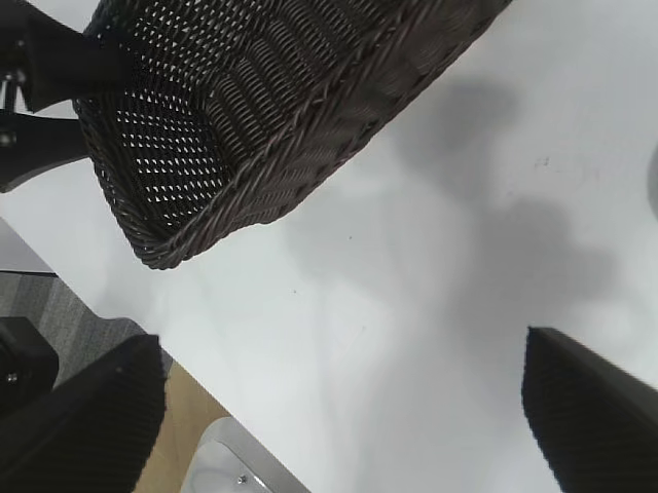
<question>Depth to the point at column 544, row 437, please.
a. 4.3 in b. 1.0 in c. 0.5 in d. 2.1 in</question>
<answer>a</answer>
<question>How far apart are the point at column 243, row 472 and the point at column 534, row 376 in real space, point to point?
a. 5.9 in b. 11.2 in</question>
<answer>b</answer>
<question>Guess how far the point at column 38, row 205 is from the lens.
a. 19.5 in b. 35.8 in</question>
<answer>a</answer>
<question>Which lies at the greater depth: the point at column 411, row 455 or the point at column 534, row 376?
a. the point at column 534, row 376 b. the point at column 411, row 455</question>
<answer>b</answer>
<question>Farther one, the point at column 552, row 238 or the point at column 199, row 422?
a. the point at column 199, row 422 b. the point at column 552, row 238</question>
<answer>a</answer>
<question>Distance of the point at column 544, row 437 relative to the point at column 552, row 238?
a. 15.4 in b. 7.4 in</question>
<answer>b</answer>
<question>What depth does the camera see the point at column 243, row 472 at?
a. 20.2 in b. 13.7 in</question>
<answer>b</answer>
